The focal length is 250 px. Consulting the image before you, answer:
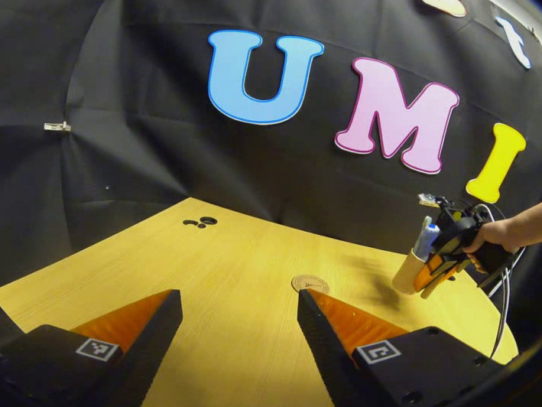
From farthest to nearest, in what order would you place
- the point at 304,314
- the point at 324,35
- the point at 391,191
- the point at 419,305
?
the point at 391,191 > the point at 324,35 > the point at 419,305 > the point at 304,314

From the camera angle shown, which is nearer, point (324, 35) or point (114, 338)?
point (114, 338)

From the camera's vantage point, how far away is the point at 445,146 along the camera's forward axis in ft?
1.99

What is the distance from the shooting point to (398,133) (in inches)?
24.35

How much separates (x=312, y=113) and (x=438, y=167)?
1.465 ft

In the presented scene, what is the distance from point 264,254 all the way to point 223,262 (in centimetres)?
12.1

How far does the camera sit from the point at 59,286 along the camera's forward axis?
27.9 cm

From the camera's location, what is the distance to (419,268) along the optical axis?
1.339 ft

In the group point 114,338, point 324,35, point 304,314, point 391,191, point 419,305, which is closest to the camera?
point 114,338

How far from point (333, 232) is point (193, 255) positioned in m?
0.48

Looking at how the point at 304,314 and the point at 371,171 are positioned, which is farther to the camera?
the point at 371,171

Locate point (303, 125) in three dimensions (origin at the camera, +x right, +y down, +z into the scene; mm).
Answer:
(95, -246, 656)

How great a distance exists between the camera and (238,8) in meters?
0.51

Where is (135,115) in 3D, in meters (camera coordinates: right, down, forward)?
(-0.439, -0.322, 0.664)

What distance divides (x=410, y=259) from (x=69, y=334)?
524 mm

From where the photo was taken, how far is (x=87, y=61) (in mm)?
479

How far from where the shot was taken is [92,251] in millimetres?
409

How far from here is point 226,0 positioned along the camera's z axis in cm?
49.4

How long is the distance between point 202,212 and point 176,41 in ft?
2.09

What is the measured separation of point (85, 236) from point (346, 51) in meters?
1.09

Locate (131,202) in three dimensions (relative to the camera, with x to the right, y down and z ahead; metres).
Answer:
(-0.504, 0.003, 0.788)

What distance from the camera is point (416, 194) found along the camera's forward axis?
2.267ft
